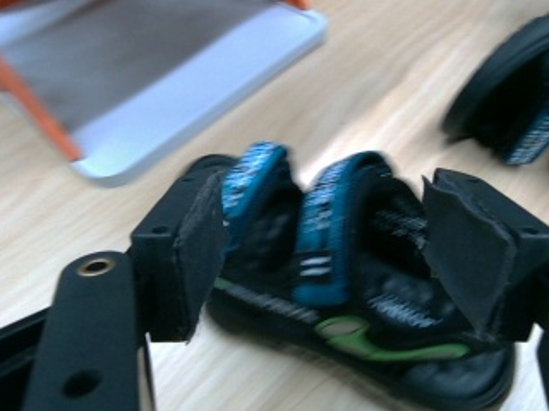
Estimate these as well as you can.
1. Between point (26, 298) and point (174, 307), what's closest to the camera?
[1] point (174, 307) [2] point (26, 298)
[1]
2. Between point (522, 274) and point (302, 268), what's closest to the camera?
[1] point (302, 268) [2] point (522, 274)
[2]
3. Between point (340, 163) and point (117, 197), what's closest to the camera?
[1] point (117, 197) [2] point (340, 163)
[2]
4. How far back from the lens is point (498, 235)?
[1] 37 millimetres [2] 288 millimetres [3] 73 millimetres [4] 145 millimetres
[3]
